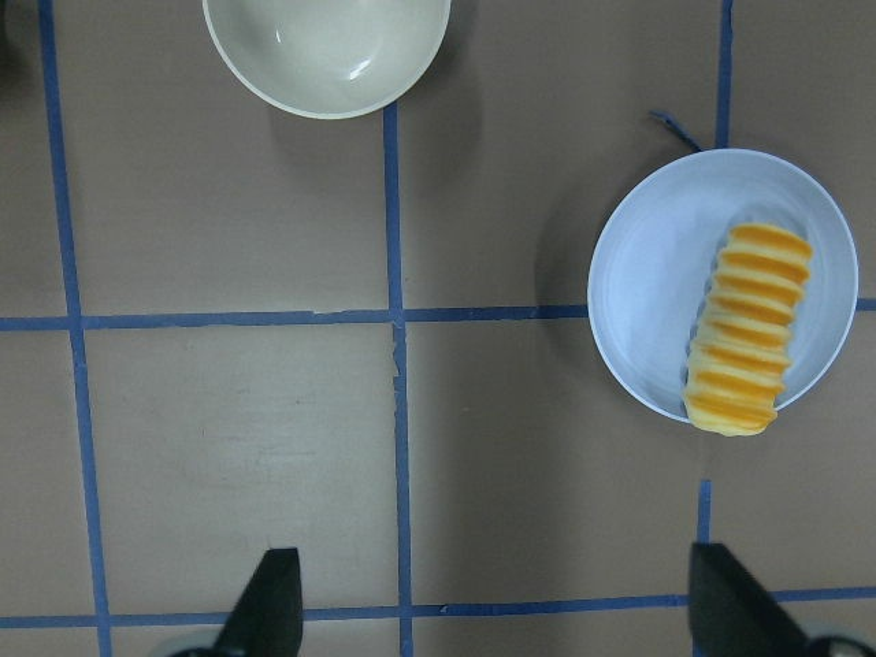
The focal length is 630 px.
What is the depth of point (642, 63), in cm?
45.9
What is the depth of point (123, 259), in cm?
46.6
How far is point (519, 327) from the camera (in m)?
0.48
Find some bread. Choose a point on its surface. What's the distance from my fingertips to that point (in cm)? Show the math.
Where the fingertips would meet: pixel (490, 558), depth ≈ 16.0 cm
Bread: pixel (737, 362), depth ≈ 43.8 cm
Forward = object depth − fingertip depth = 43.8 − 16.0 = 27.8 cm
Right of the fingertips ≈ 19.1 cm
Down from the fingertips ≈ -3.6 cm
Straight-line distance = √(forward² + right² + down²) = √(27.8² + 19.1² + (-3.6)²) = 33.9 cm
